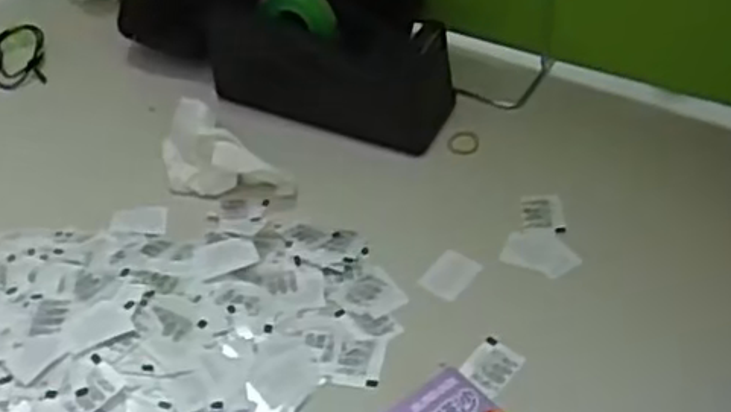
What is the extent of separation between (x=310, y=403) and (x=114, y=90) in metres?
0.289

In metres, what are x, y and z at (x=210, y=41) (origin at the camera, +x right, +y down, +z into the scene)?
(-0.100, -0.106, 0.618)

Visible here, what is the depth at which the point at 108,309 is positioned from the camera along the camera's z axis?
46.7 centimetres

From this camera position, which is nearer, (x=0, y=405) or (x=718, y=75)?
(x=0, y=405)

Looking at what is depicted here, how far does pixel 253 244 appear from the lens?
1.712 feet

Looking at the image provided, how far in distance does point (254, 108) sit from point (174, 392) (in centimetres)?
23.6

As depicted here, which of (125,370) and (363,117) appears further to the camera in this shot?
(363,117)

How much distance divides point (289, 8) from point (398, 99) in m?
0.086

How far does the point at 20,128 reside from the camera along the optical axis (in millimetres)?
629

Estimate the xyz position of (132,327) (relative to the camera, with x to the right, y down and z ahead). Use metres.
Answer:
(-0.113, 0.059, 0.463)

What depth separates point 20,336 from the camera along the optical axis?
1.508 feet

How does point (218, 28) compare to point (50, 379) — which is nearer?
point (50, 379)

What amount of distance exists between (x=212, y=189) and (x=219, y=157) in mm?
26

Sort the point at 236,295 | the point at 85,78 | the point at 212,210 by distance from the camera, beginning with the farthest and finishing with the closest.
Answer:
the point at 85,78 → the point at 212,210 → the point at 236,295

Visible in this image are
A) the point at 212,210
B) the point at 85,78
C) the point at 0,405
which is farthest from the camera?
the point at 85,78

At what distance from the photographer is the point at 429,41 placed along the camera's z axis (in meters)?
0.563

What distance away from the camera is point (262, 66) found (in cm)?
60.1

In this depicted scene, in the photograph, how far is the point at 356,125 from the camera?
588 millimetres

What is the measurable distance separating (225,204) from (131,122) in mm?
108

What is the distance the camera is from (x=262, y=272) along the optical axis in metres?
0.524

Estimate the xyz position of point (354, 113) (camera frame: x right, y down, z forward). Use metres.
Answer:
(-0.006, -0.057, 0.582)

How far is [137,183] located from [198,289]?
11.5 centimetres

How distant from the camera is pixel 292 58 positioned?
586 mm
